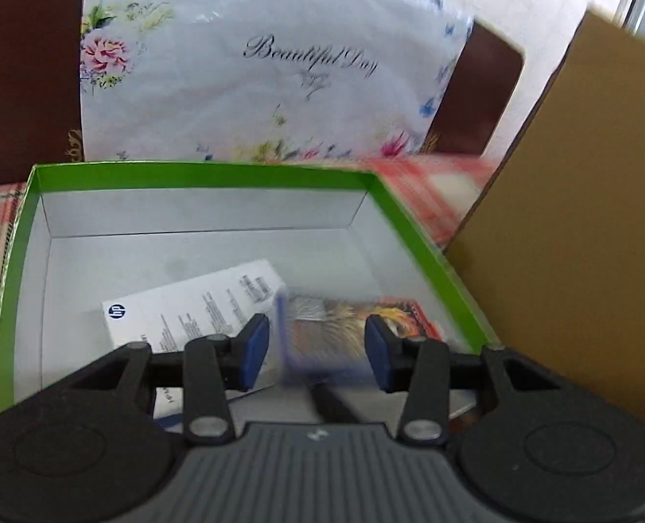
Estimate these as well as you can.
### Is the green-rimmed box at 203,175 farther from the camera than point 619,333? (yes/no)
Yes.

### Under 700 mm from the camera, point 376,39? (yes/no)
Yes.

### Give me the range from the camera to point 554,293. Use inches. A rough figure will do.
8 in.

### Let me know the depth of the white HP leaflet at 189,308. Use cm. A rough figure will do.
20 cm.

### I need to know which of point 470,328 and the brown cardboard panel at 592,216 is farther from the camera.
Point 470,328.

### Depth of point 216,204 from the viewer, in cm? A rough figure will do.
27 cm.

